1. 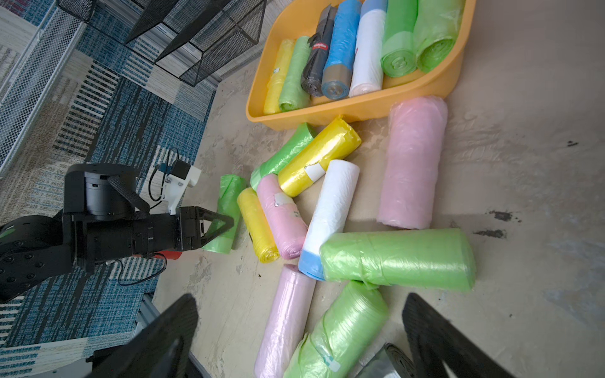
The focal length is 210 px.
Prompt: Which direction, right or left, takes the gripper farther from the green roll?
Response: left

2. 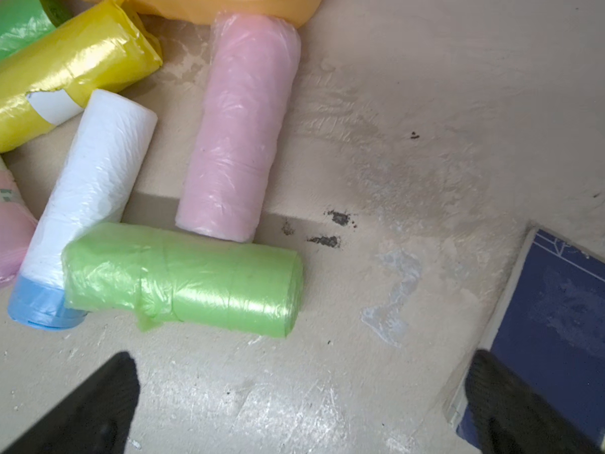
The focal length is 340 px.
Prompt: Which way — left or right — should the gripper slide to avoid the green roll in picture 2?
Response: right

